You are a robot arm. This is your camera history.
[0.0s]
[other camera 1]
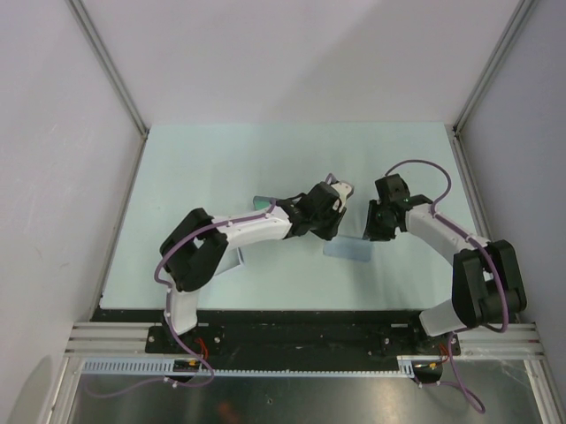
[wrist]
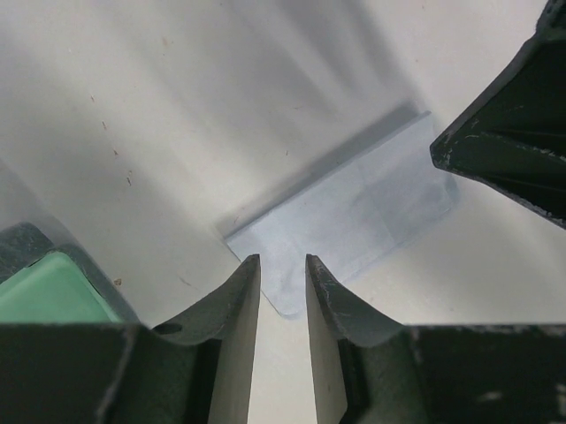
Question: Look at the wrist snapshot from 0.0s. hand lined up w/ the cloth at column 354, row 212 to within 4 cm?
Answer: No

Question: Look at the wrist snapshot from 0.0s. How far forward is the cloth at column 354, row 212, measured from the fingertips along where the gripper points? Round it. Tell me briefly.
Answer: Roughly 5 cm.

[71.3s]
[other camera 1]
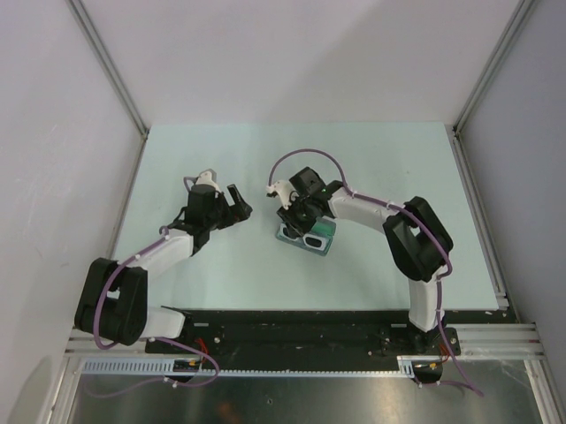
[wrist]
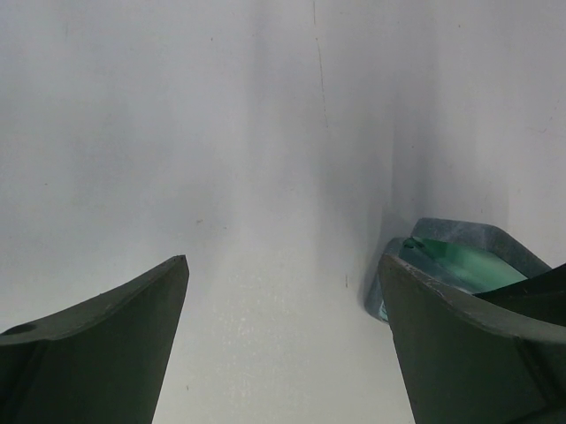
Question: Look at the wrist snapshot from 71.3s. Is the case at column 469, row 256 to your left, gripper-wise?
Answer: No

